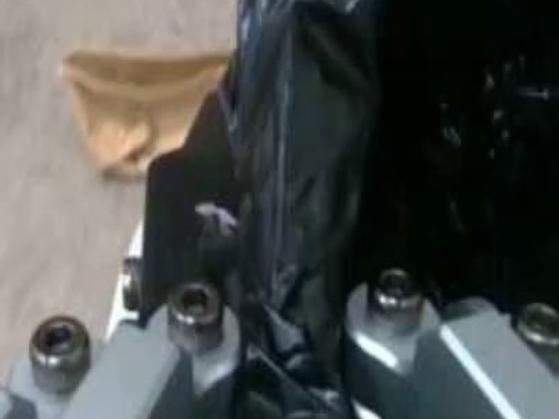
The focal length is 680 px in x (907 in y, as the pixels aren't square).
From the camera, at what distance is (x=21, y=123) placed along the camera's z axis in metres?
0.566

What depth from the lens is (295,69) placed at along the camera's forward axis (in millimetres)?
113

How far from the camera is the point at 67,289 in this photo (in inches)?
19.51

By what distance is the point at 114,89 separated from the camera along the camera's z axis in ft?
1.674

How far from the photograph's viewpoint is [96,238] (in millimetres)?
517

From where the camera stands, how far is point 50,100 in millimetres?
578

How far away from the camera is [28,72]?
0.593m

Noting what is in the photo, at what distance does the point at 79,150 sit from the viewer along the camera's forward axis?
55.6cm

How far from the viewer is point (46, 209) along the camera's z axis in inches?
20.77
